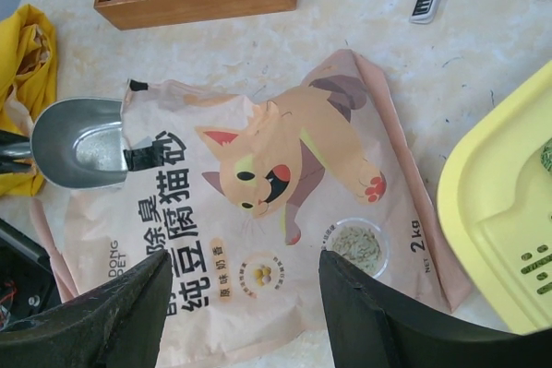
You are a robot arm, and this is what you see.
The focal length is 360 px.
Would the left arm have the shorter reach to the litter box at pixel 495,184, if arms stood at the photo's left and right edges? no
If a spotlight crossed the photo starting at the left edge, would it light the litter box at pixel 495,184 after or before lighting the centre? after
